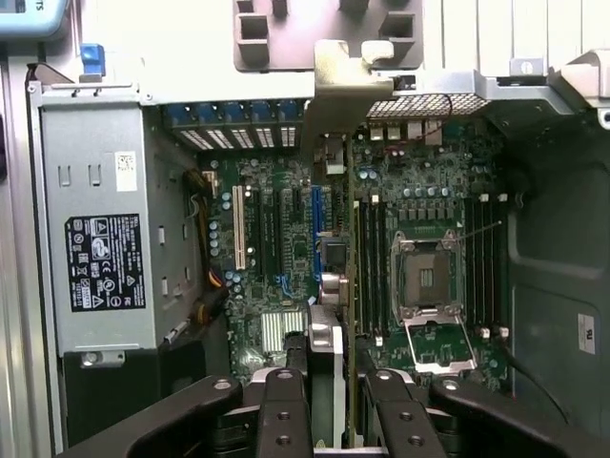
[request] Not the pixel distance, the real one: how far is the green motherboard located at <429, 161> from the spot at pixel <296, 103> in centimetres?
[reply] 18.7 centimetres.
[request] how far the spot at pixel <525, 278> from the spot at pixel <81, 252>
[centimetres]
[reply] 40.1 centimetres.
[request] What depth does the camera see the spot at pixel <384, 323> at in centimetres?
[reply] 40.3 centimetres.
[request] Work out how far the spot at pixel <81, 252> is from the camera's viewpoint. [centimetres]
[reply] 24.9 centimetres.
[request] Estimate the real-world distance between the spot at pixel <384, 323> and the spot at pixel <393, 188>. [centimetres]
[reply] 14.5 centimetres.
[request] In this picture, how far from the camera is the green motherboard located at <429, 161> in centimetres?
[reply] 40.1 centimetres.
